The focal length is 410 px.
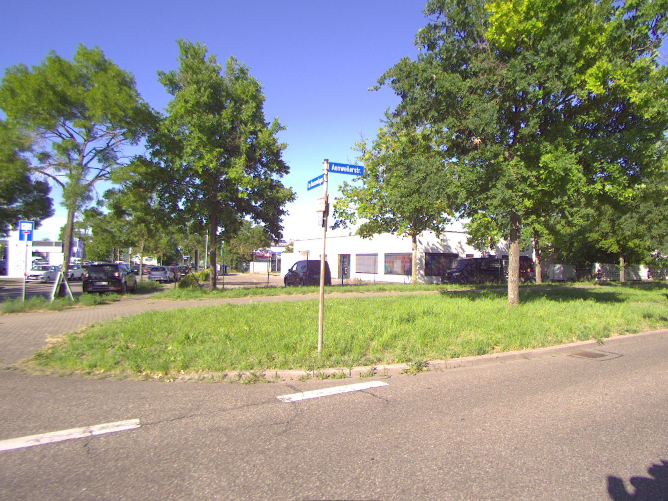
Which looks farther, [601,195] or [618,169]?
[601,195]

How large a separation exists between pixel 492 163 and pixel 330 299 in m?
6.46

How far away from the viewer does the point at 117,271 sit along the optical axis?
65.8 feet

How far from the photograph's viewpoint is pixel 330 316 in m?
9.63

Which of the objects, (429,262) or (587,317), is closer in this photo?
(587,317)

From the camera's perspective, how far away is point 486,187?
38.5 ft

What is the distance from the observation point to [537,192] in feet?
42.4

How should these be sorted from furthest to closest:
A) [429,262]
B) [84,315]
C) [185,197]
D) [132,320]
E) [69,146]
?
1. [429,262]
2. [185,197]
3. [69,146]
4. [84,315]
5. [132,320]

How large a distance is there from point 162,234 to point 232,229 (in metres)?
9.07

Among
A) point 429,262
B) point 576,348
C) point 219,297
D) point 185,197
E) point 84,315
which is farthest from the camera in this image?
point 429,262

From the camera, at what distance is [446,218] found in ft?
79.6

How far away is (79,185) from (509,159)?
41.9 ft

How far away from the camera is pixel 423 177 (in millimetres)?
11212

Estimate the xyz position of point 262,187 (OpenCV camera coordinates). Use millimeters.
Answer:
(-3046, -2566, 17581)

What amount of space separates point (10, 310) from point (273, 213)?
1015cm

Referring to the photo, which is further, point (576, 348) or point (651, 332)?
point (651, 332)

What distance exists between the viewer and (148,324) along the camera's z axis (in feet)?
29.3

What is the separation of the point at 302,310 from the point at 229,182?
7.37 meters

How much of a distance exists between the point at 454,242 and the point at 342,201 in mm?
17358

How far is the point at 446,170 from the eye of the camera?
11.2 meters

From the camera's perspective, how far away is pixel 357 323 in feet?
27.5

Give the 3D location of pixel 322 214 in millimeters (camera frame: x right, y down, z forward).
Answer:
(-173, -528, 6360)

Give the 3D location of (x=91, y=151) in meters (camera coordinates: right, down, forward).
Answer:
(-9.32, -3.67, 16.02)
